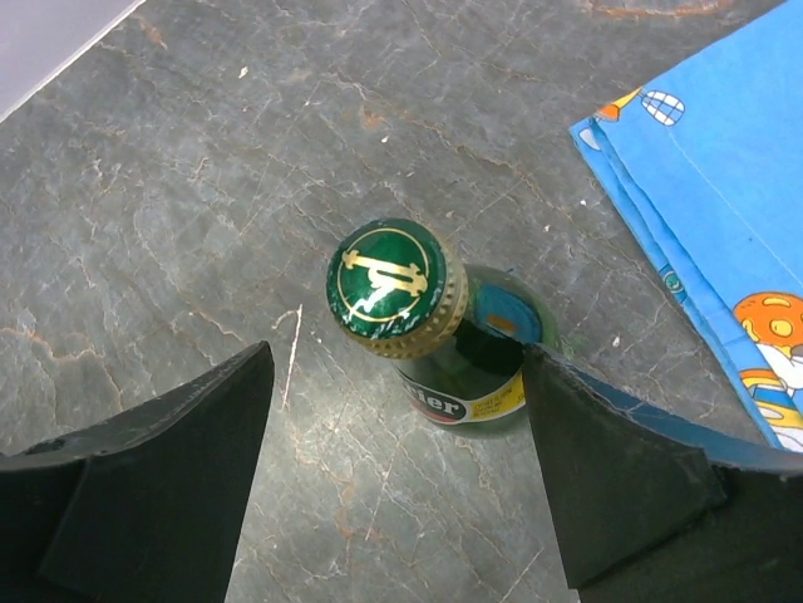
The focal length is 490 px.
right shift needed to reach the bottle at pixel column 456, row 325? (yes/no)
yes

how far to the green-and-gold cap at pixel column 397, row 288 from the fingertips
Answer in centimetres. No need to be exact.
about 6 centimetres

